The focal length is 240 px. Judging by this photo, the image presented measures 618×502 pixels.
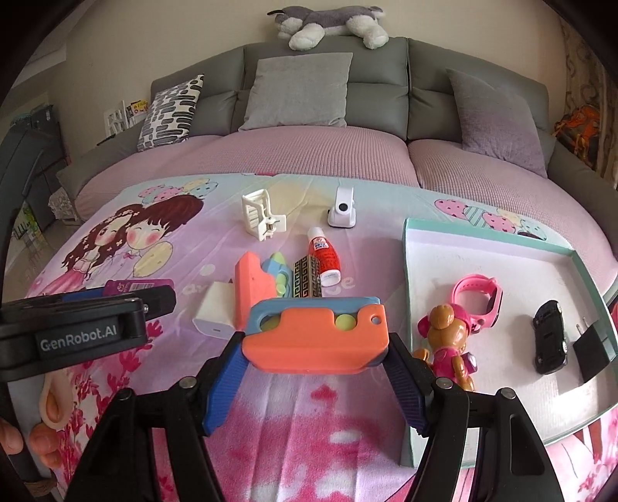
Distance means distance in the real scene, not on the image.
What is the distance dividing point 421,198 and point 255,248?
26.0cm

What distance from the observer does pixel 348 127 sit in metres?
0.733

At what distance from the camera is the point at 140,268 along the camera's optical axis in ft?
0.827

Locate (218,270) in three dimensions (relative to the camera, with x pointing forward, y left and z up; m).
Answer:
(0.241, 0.102, 0.002)

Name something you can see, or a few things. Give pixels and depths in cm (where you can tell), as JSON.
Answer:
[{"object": "orange toy", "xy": [251, 285], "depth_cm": 17.6}, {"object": "teal tray", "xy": [409, 270]}, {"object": "white clip", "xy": [262, 217], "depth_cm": 24.7}, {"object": "black-gold patterned box", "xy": [306, 278], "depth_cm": 19.7}, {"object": "black plug", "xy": [593, 347]}, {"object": "pink watch", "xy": [477, 295], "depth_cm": 19.1}]

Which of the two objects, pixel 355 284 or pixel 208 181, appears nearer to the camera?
pixel 355 284

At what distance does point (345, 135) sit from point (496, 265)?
0.588 metres

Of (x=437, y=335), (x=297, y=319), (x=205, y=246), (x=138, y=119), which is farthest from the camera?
(x=138, y=119)

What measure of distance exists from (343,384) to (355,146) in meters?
0.568

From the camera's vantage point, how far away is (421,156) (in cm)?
59.6

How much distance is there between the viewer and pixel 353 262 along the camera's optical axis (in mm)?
240

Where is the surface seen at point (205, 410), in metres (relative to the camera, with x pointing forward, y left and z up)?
(0.063, 0.036, -0.045)

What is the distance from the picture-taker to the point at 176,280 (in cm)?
23.3

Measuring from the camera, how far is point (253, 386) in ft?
0.506

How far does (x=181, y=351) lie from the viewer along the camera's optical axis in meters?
0.173

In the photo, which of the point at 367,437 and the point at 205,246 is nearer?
the point at 367,437

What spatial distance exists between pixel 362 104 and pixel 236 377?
0.977 m

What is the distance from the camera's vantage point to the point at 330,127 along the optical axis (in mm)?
704
